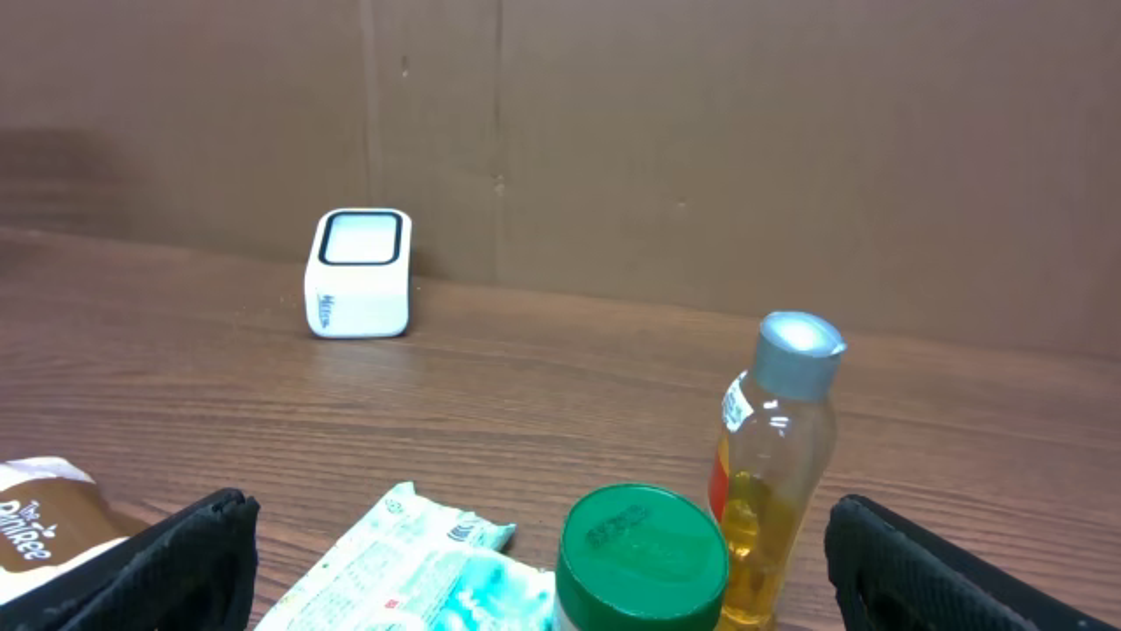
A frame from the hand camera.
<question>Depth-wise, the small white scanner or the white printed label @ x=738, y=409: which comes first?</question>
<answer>The white printed label</answer>
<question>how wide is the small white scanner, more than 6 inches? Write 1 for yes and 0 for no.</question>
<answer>0</answer>
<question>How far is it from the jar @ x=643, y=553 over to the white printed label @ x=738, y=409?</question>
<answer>Approx. 2.7 inches</answer>
